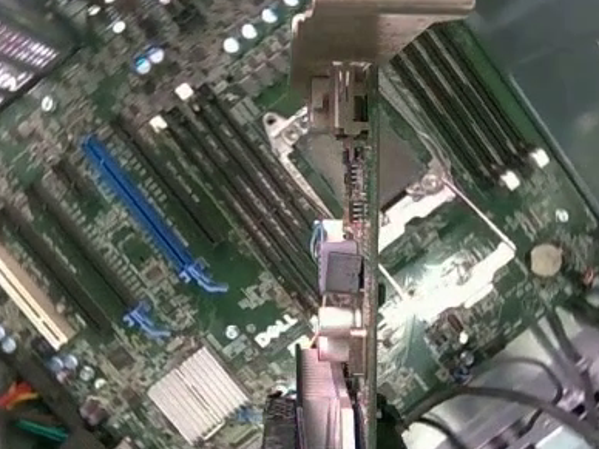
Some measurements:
**Is the point at (90, 272) or the point at (465, 303) the nearer one?**
the point at (465, 303)

**Is the point at (519, 79) or the point at (584, 71) the nearer one?**
the point at (584, 71)

**Find the distance between the point at (525, 94) and the camera.**
0.337 m

**What is the depth value of the point at (221, 127)?**
0.341 m

**I'd like the distance from the camera to the point at (90, 158).**
0.336 m

**If you stretched a string from the point at (465, 303) straight to the point at (221, 127), how long would it be?**
0.162 m

**How distant is the point at (90, 158) from the point at (584, 71)?**
0.252 m

